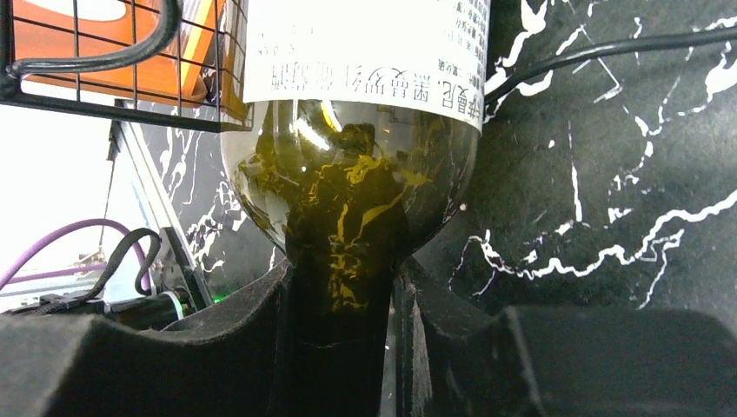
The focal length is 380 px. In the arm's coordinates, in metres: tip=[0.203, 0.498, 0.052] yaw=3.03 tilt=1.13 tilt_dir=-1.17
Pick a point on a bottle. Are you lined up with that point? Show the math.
Bottle: at (348, 164)
Going straight down, the gripper lands at: (400, 252)
Error right in the picture ≈ 0.048 m (as if seen from straight overhead; perspective puts the point's pixel left of the landing spot)
Error up in the picture ≈ 0.026 m
Picture right, in the arm's axes = (cos(yaw), sin(yaw)) = (cos(3.03), sin(3.03)) = (-0.994, 0.111)
Picture up, in the arm's axes = (-sin(yaw), cos(yaw)) = (-0.111, -0.994)
Move = error right × picture right + error up × picture up = 0.048 × (-0.994, 0.111) + 0.026 × (-0.111, -0.994) = (-0.051, -0.021) m
Target = tip + move = (0.203, 0.498) + (-0.051, -0.021) = (0.152, 0.477) m
Length of the move = √((-0.051)² + (-0.021)²) = 0.055 m
Lined up (within 0.02 m)? 0.055 ≥ 0.02, so no
